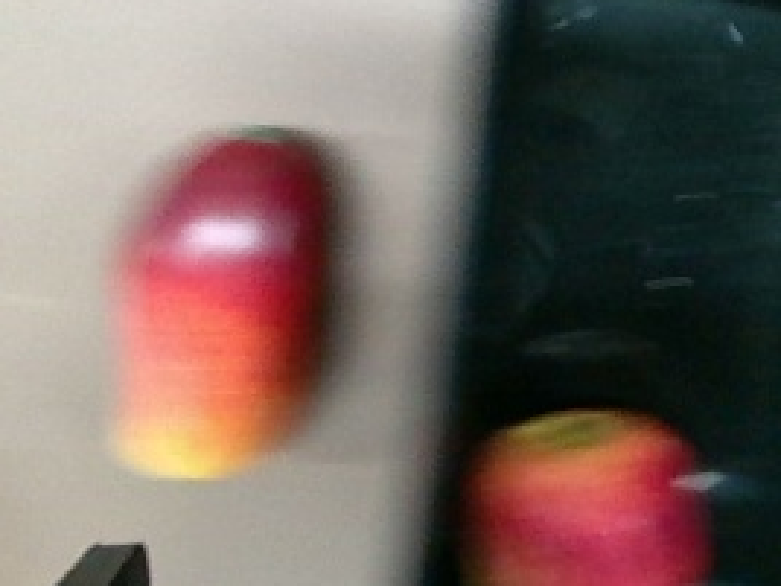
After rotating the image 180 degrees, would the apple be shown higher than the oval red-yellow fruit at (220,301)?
yes
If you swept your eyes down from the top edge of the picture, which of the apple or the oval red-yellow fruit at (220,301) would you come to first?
the oval red-yellow fruit
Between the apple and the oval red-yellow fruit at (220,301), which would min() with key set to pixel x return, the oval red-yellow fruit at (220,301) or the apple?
the oval red-yellow fruit
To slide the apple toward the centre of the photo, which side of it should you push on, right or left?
right
